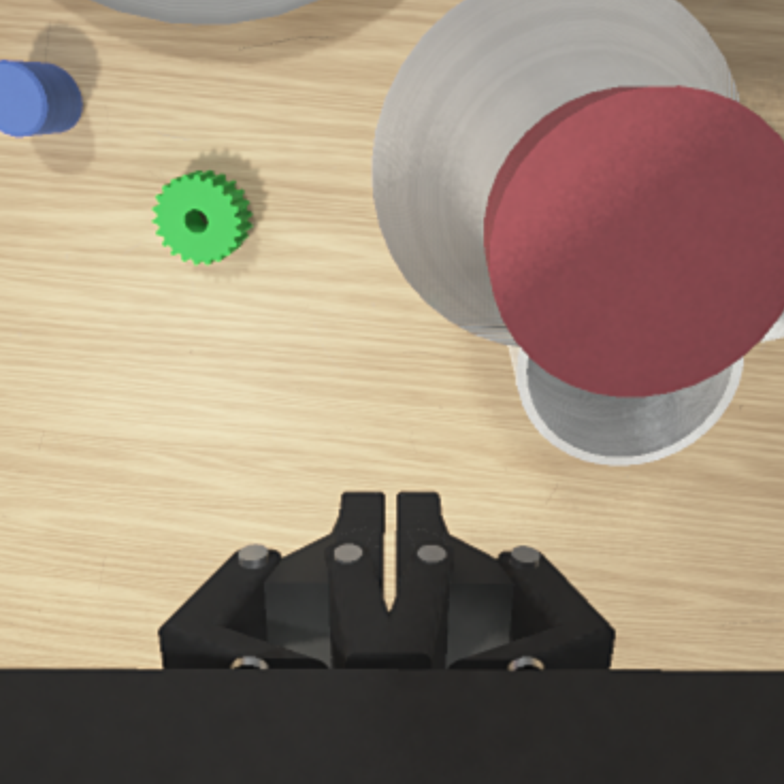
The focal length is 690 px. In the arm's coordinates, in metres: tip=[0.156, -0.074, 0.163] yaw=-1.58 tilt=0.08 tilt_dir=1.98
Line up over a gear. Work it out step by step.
Gear: at (190, 224)
Going straight down, the gripper lands at: (421, 300)
Error right in the picture ≈ -0.089 m
Error up in the picture ≈ 0.030 m
Picture right, in the arm's axes = (cos(yaw), sin(yaw)) = (cos(-1.58), sin(-1.58)) = (-0.009, -1.000)
Picture up, in the arm's axes = (-sin(yaw), cos(yaw)) = (1.000, -0.009)
Move = error right * picture right + error up * picture up = -0.089 * (-0.009, -1.000) + 0.030 * (1.000, -0.009) = (0.031, 0.089) m
New position = tip + move = (0.156, -0.074) + (0.031, 0.089) = (0.187, 0.015) m
Length of the move = sqrt(0.031^2 + 0.089^2) = 0.094 m
Lined up before moving (within 0.02 m)? 0.094 >= 0.02, so no
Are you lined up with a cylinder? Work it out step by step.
Cylinder: at (28, 99)
Going straight down, the gripper lands at: (421, 300)
Error right in the picture ≈ -0.137 m
Error up in the picture ≈ 0.074 m
Picture right, in the arm's axes = (cos(yaw), sin(yaw)) = (cos(-1.58), sin(-1.58)) = (-0.009, -1.000)
Picture up, in the arm's axes = (-sin(yaw), cos(yaw)) = (1.000, -0.009)
Move = error right * picture right + error up * picture up = -0.137 * (-0.009, -1.000) + 0.074 * (1.000, -0.009) = (0.075, 0.136) m
New position = tip + move = (0.156, -0.074) + (0.075, 0.136) = (0.231, 0.062) m
Length of the move = sqrt(0.075^2 + 0.136^2) = 0.155 m
Lined up (within 0.02 m)? 0.155 >= 0.02, so no
